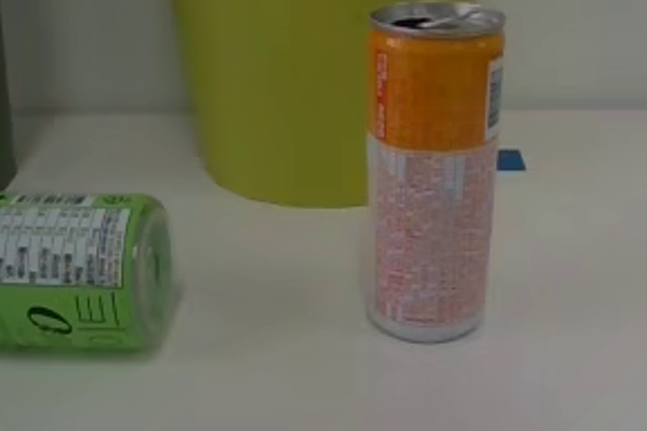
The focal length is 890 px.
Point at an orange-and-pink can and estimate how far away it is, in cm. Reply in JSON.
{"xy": [436, 169], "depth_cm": 33.9}
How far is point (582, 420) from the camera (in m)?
0.338
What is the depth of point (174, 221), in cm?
48.9
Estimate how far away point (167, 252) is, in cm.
38.8
